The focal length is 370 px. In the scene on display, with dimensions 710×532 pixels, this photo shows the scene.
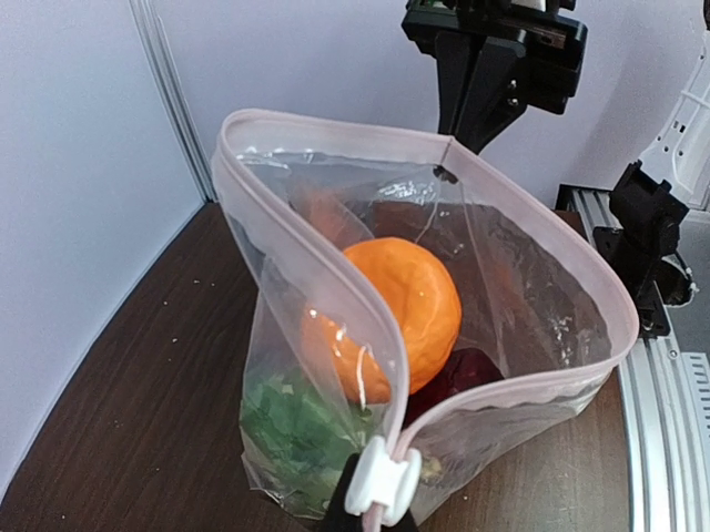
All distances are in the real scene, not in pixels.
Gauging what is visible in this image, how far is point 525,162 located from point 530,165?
0.012 meters

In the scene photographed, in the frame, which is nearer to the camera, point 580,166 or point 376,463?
point 376,463

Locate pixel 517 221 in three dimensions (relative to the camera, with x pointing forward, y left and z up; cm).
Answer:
(15.3, -6.7, 2.5)

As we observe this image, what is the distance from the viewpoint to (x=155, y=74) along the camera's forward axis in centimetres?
55.9

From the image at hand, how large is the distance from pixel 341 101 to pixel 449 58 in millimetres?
445

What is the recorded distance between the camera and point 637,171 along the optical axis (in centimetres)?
32.0

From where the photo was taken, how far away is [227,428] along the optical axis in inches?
13.85

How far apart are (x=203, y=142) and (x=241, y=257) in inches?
11.81

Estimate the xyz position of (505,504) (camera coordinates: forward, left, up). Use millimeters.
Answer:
(261, -119, -193)

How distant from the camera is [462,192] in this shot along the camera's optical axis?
6.72 inches

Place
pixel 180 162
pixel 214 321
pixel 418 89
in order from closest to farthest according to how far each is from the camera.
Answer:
pixel 214 321
pixel 418 89
pixel 180 162

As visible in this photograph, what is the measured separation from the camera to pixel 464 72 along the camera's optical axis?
0.163 metres

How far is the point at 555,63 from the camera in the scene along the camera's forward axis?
0.163 m

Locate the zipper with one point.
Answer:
[332, 288]

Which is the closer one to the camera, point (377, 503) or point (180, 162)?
point (377, 503)

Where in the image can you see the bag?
(533, 299)

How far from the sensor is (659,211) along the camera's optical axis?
0.975ft

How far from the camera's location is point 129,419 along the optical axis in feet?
1.204

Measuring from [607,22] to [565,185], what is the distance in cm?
28.7
